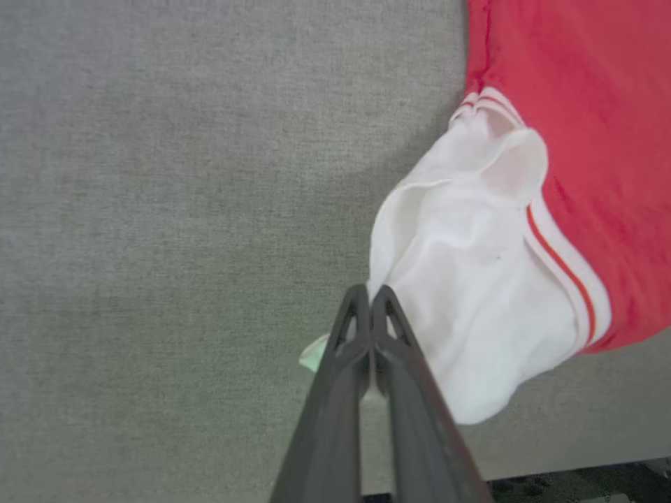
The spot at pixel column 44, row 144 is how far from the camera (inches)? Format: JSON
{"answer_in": 6.0}
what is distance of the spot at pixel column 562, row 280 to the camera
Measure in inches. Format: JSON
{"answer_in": 5.1}
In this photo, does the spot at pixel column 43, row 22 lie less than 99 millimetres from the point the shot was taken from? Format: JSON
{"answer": false}
